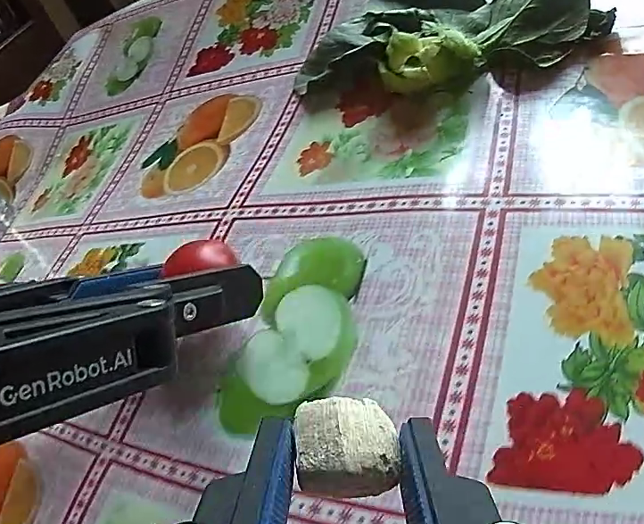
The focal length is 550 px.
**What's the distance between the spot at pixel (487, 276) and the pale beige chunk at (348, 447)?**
Approx. 9.2cm

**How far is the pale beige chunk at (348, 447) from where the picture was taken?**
Approx. 11.1cm

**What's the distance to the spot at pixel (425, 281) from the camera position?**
Approx. 18.8cm

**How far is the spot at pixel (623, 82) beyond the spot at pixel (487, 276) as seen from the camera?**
Approx. 3.2cm

